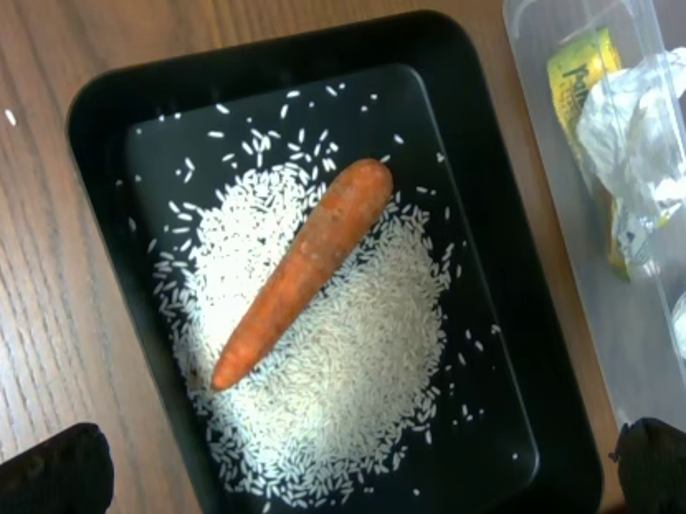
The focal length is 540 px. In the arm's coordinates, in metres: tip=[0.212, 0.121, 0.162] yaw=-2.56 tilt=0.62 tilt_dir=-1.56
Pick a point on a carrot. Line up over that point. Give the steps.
Carrot: pixel (347, 210)
Going straight down, the gripper lands at: (234, 351)
Offset right in the image: about 0.049 m
Offset up in the image: about 0.065 m
Image right, in the arm's axes = (cos(yaw), sin(yaw)) = (cos(-2.56), sin(-2.56)) = (-0.836, -0.549)
Image up, in the arm's axes = (-sin(yaw), cos(yaw)) = (0.549, -0.836)
Move = offset right * image right + offset up * image up = 0.049 * (-0.836, -0.549) + 0.065 * (0.549, -0.836) = (-0.005, -0.081) m
Target = tip + move = (0.212, 0.121) + (-0.005, -0.081) = (0.207, 0.040) m
Distance to move = sqrt((-0.005)^2 + (-0.081)^2) = 0.081 m
Lined up to begin with (within 0.02 m)? 0.081 >= 0.02, so no
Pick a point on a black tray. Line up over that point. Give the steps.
Black tray: pixel (509, 485)
Going straight down, the gripper lands at: (234, 351)
Offset right in the image: about 0.156 m
Offset up in the image: about -0.081 m
Image right, in the arm's axes = (cos(yaw), sin(yaw)) = (cos(-2.56), sin(-2.56)) = (-0.836, -0.549)
Image up, in the arm's axes = (-sin(yaw), cos(yaw)) = (0.549, -0.836)
Move = offset right * image right + offset up * image up = 0.156 * (-0.836, -0.549) + (-0.081) * (0.549, -0.836) = (-0.175, -0.018) m
Target = tip + move = (0.212, 0.121) + (-0.175, -0.018) = (0.037, 0.103) m
Distance to move = sqrt((-0.175)^2 + (-0.018)^2) = 0.176 m
Lined up to begin with (within 0.02 m)? 0.176 >= 0.02, so no
